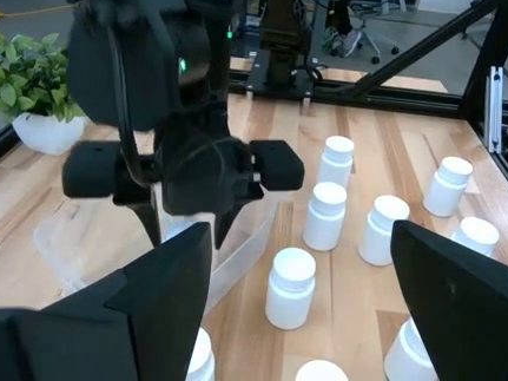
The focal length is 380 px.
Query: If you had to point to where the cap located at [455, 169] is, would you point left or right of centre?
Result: right
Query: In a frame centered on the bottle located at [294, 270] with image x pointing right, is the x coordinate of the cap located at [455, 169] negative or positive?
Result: positive
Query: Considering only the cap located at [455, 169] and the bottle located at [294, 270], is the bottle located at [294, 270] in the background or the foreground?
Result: the foreground
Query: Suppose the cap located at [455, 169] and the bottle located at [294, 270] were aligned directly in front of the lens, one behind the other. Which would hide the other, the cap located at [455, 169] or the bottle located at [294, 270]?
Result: the bottle
